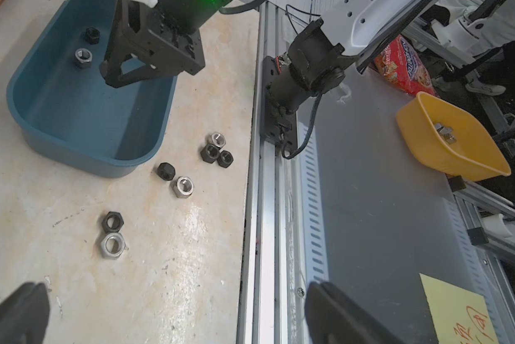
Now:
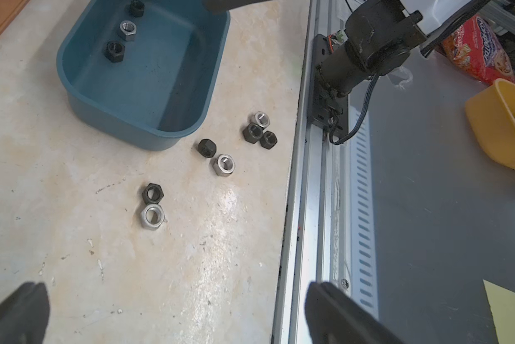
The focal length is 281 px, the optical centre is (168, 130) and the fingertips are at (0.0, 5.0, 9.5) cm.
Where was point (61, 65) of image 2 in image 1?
[11, 98]
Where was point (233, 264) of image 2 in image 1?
[195, 285]
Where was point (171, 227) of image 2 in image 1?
[132, 254]
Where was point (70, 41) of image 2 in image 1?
[22, 72]
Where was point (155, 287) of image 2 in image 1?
[117, 318]
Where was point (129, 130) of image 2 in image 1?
[86, 160]
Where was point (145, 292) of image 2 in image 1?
[108, 325]
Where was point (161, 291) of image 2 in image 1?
[123, 322]
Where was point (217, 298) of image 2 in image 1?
[181, 322]
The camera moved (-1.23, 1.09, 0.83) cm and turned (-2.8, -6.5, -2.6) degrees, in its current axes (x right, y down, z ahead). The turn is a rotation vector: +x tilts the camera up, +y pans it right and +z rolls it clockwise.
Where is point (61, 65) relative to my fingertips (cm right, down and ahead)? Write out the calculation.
Match in image 1: (11, 98)
Lens distortion: small, but non-square pixels can throw off triangulation
Depth ≈ 26.9 cm
Right of the camera ≈ -10.3 cm
Down from the camera ≈ -5.8 cm
From the fingertips = (right, down, depth) - fingertips = (-10.3, -5.8, 26.9) - (0.0, 5.0, 9.5) = (-10.3, -10.8, 17.4) cm
Is that point where the fingertips would close? no
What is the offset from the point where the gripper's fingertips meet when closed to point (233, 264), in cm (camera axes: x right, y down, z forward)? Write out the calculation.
Match in image 1: (195, 285)
Lens distortion: small, but non-square pixels can throw off triangulation
Depth ≈ 30.6 cm
Right of the camera ≈ 7.0 cm
Down from the camera ≈ 13.6 cm
From the fingertips = (right, down, depth) - fingertips = (7.0, 13.6, 30.6) - (0.0, 5.0, 9.5) = (7.0, 8.6, 21.1) cm
Is that point where the fingertips would close? no
